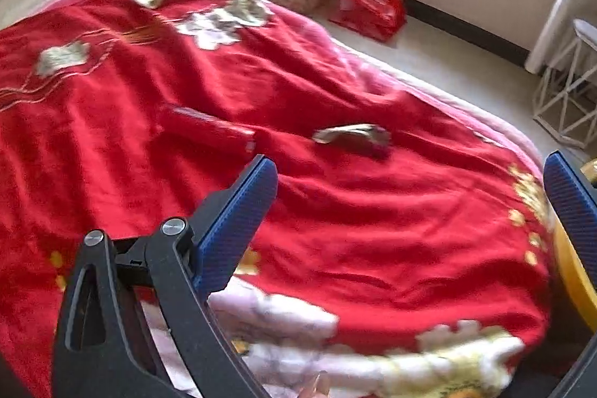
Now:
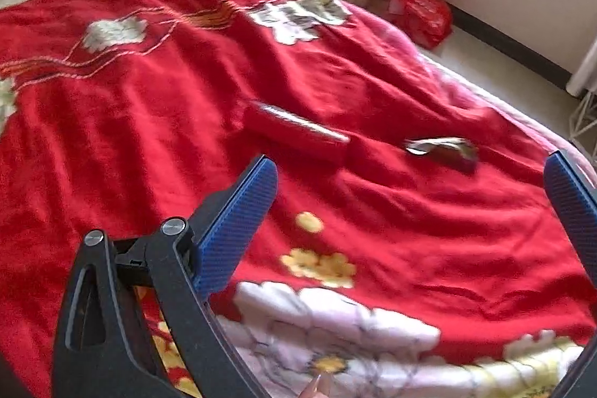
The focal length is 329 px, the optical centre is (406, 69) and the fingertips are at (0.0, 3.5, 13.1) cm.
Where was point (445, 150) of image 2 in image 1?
[352, 137]
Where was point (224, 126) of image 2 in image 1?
[149, 130]
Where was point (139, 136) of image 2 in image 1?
[79, 147]
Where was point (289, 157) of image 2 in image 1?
[202, 154]
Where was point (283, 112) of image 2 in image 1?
[197, 112]
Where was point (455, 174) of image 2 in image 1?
[364, 160]
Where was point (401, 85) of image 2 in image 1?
[311, 77]
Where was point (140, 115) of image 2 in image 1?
[80, 128]
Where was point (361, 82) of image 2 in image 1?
[271, 78]
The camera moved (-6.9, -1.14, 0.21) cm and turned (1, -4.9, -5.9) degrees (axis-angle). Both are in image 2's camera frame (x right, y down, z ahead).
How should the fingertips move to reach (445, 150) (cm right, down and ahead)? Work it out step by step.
Match in image 1: (352, 137)
Lens distortion: small
Without the rotation = (352, 137) rotated by (-1, 4.9, 5.9) degrees = (373, 138)
Shift in x = 373 − 445 = -72 px
Pixels from centre = 373 − 406 = -33 px
Depth = (focal length × move right − pixels from centre × move ahead) ÷ shift = (329 × (-6.9) − (-33) × 0.21) ÷ (-72) = (-2270.1 − (-6.93)) ÷ (-72) = -2263.17 ÷ (-72) = 31.4 cm
Right of the camera ≈ 3.8 cm
Down from the camera ≈ 7.9 cm
Offset = (right, down, depth) − fingertips = (3.8, 7.9, 31.4) − (0.0, 3.5, 13.1) = (3.8, 4.4, 18.3) cm
Is that point where the fingertips would close? no
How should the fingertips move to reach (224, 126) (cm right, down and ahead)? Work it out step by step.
Match in image 1: (149, 130)
Lens distortion: too large to triangulate
Depth ≈ 25.9 cm
Right of the camera ≈ -16.3 cm
Down from the camera ≈ 5.0 cm
Offset = (right, down, depth) − fingertips = (-16.3, 5.0, 25.9) − (0.0, 3.5, 13.1) = (-16.3, 1.5, 12.8) cm
Is that point where the fingertips would close? no
